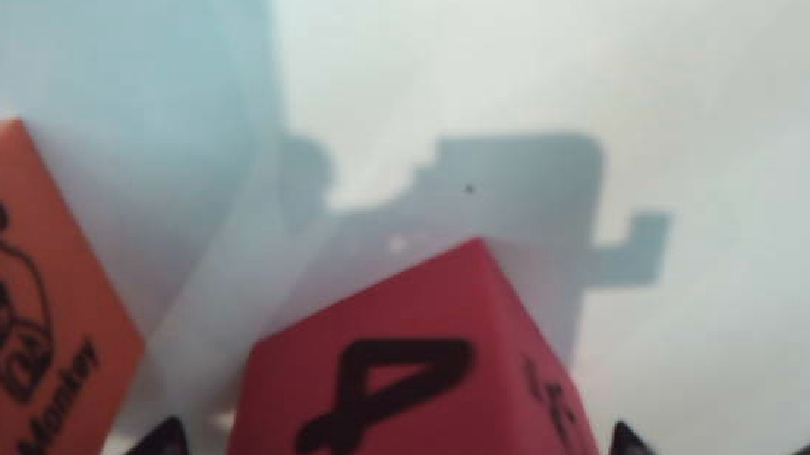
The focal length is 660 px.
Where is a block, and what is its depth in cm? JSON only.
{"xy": [416, 405], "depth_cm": 10.0}
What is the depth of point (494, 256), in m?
0.13
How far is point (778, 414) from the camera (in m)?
0.17
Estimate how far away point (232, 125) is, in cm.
11.3
